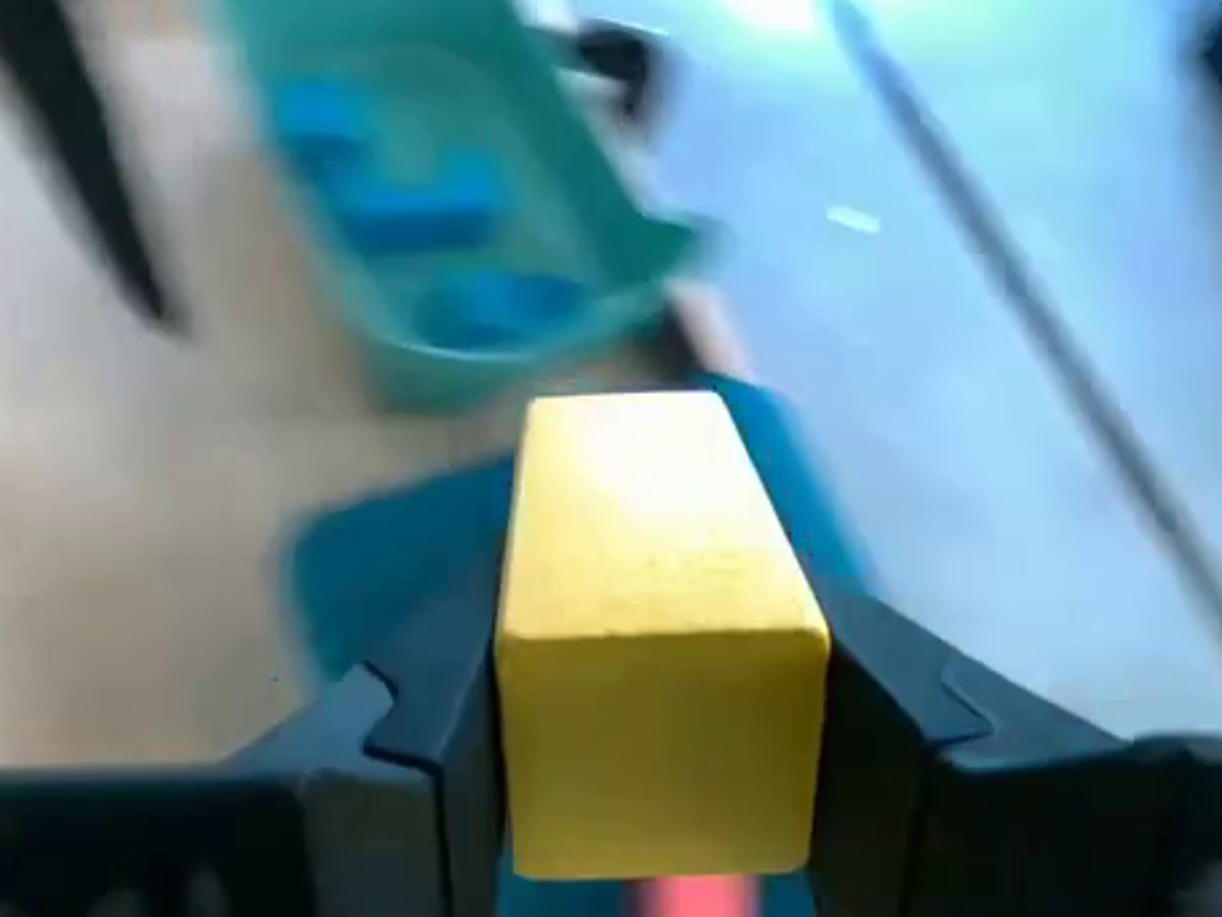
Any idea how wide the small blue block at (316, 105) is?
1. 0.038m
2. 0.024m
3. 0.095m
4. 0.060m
1.
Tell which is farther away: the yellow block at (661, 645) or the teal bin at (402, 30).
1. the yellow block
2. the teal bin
2.
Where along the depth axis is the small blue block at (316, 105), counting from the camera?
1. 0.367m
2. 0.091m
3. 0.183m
1.
